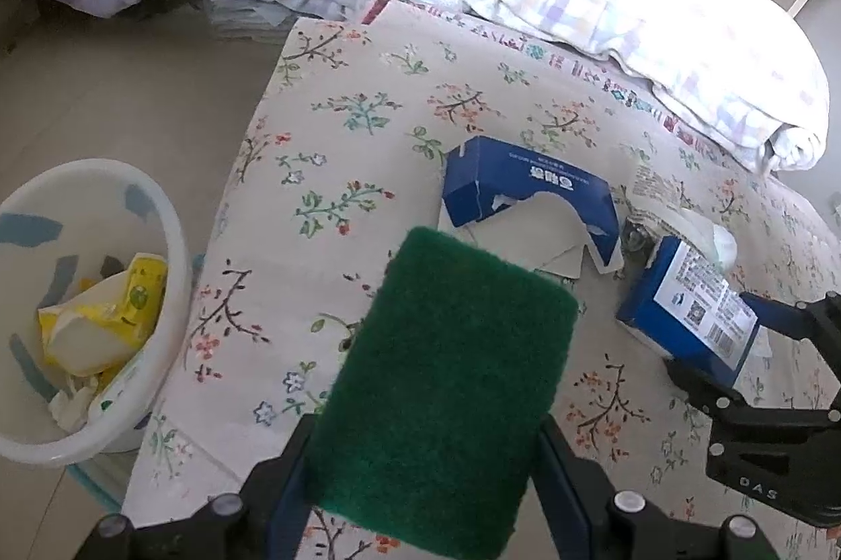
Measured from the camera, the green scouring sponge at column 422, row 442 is 10.0 cm away.
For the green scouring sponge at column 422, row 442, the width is 5.4 cm.
